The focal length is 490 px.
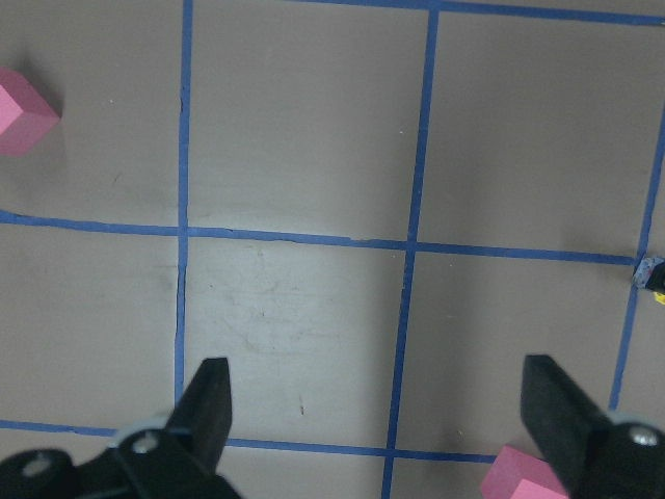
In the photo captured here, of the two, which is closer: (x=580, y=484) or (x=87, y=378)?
(x=580, y=484)

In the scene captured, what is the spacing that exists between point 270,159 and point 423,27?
0.646 feet

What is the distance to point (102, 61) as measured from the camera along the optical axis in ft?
1.57

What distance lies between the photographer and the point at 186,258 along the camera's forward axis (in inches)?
20.12

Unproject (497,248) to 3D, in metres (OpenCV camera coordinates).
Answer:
(0.162, 0.001, 0.505)

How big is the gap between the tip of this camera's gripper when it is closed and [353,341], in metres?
0.37

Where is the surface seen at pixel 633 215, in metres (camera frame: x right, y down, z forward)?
(0.300, -0.033, 0.498)

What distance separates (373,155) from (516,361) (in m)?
0.27

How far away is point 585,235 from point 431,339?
7.56 inches

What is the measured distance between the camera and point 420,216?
0.50 meters

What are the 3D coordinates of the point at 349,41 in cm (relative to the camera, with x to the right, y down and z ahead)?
(0.8, -20.2, 47.4)

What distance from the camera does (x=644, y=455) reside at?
0.09m

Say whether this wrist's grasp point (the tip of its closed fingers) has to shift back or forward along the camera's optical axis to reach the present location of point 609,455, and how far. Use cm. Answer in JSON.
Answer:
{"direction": "back", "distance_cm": 6.5}

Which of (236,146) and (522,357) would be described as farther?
(522,357)

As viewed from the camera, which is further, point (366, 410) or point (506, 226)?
point (366, 410)

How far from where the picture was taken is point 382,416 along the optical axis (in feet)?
1.76

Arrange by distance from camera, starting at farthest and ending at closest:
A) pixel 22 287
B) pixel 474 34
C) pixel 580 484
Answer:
pixel 22 287 > pixel 474 34 > pixel 580 484

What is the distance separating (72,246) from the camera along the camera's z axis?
511mm

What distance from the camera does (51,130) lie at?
0.49m

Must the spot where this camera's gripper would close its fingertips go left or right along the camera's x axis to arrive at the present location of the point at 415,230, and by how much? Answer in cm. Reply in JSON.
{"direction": "right", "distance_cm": 6.5}

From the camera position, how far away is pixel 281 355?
1.730 ft

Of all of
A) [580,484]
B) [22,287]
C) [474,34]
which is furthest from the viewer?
[22,287]

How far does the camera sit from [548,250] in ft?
1.66

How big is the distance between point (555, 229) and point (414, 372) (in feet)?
0.69

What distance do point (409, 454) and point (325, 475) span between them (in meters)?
0.10

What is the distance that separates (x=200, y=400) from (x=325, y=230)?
1.284 feet

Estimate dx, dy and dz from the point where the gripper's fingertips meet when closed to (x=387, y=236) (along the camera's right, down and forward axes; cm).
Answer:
(3.6, -5.0, 34.5)
